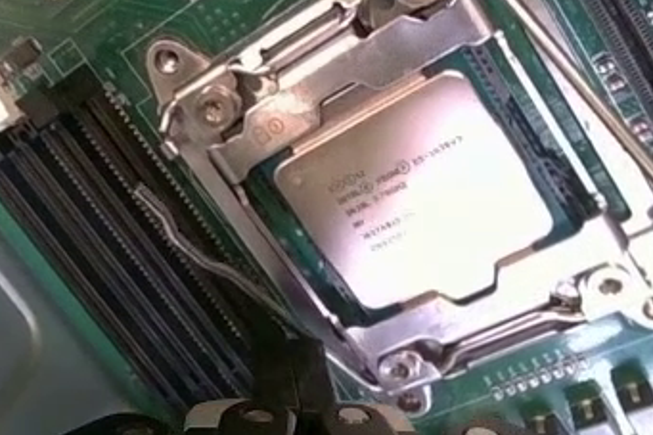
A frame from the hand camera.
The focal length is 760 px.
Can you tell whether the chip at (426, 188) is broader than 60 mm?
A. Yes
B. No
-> B
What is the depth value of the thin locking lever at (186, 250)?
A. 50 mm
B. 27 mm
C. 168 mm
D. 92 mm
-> C
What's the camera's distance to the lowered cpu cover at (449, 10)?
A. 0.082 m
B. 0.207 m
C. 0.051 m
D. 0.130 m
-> D
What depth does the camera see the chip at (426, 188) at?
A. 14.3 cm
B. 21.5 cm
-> A
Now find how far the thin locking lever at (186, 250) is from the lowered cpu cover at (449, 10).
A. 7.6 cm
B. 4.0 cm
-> A
